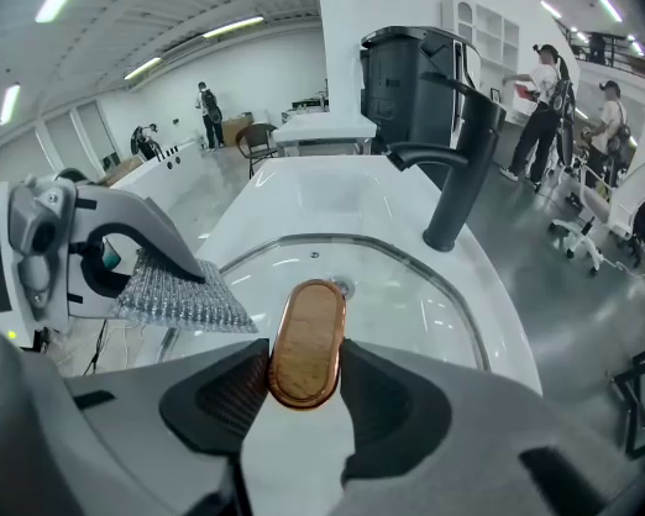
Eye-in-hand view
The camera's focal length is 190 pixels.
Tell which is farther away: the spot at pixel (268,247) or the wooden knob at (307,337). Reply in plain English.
Looks like the spot at pixel (268,247).
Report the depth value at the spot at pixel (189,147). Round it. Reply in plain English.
Approximately 221 centimeters.
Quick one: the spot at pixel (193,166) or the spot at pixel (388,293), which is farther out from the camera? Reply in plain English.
The spot at pixel (193,166) is the farther one.
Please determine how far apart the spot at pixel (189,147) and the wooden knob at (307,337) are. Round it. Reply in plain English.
They're about 345 centimeters apart.
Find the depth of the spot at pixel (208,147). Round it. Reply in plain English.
Estimated at 370 centimeters.
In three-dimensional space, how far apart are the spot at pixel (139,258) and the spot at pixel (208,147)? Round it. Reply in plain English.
roughly 530 centimeters
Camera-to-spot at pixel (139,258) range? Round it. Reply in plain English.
Roughly 10 centimeters from the viewpoint.
